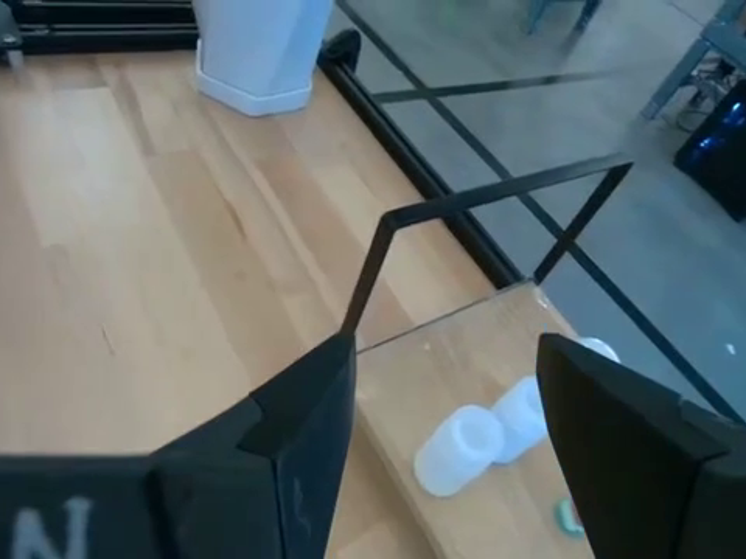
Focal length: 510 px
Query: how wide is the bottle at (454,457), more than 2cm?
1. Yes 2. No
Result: 1
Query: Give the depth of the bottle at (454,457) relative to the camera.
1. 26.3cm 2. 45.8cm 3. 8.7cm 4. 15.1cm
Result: 1
